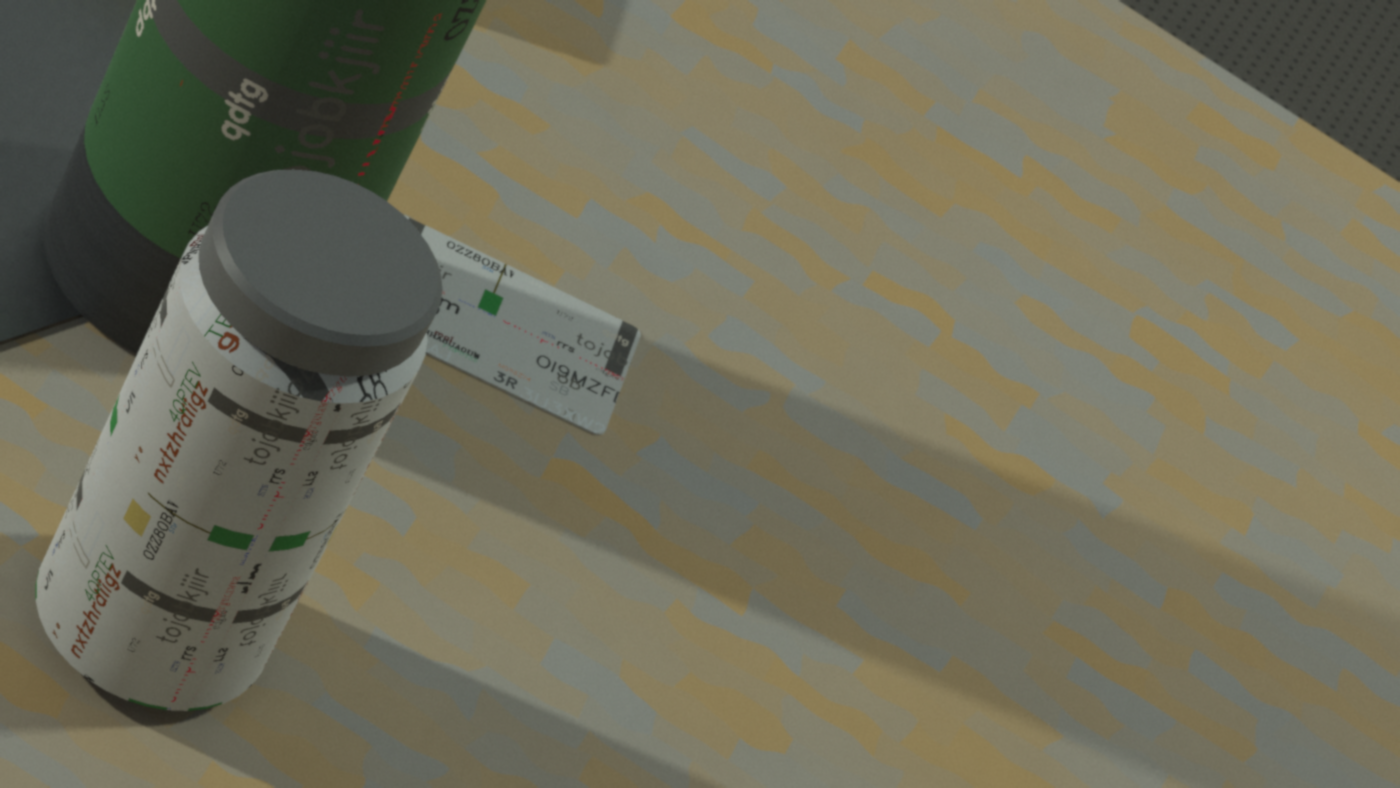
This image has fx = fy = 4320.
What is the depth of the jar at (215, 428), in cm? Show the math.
Physical size ≈ 6.5 cm
Edge pixels: (124, 383), (352, 497)
Apparent size = √((352 − 124)² + (497 − 383)²) = 255 px
Distance = focal length × physical size / apparent size = 4320 × 6.5 / 255 = 110.1 cm
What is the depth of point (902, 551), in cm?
132.1
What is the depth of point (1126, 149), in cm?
151.6
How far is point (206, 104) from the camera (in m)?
1.18
